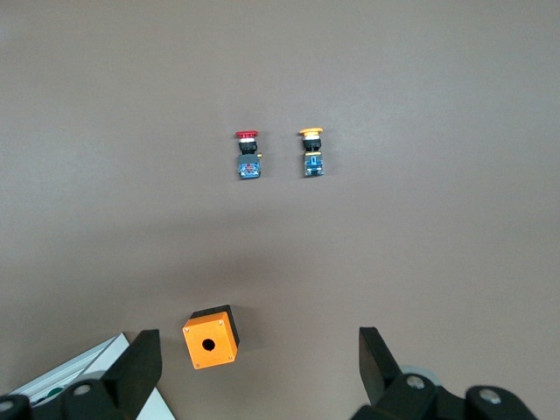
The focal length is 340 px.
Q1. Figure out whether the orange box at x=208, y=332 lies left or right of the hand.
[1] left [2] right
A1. [1] left

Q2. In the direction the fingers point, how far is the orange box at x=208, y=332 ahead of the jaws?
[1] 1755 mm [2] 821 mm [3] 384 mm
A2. [3] 384 mm

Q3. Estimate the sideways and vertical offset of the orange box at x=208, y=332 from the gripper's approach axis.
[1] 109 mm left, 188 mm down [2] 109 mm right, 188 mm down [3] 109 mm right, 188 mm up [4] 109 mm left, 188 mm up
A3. [1] 109 mm left, 188 mm down

